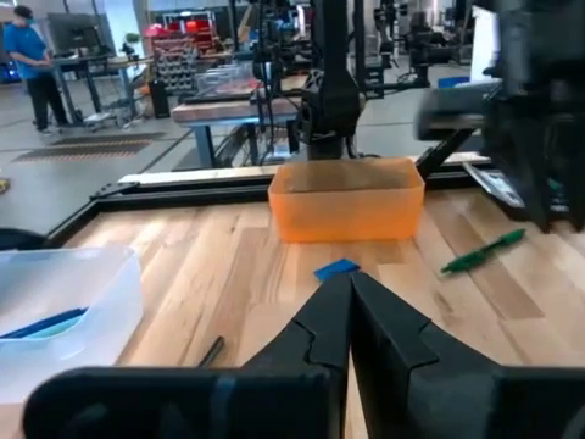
A string stretched from pixel x=399, y=221 to pixel x=128, y=78 would measure 555.5 centimetres.
The depth of pixel x=17, y=165 is 425.8 centimetres.
The 3D distance between pixel x=490, y=353 and pixel x=104, y=98 comes to 592.8 centimetres.
The segment joining pixel x=211, y=209 and pixel x=17, y=165 has a length of 456.8 centimetres.
From the look of it, pixel x=293, y=227 is 48.6 centimetres from the camera.
The depth of pixel x=128, y=78 is 522.0 centimetres.
Out of pixel x=490, y=353 and pixel x=211, y=209, the one further from the camera is pixel x=211, y=209.
Relative to the camera, pixel x=399, y=221 sits at a depth of 46.8 centimetres.
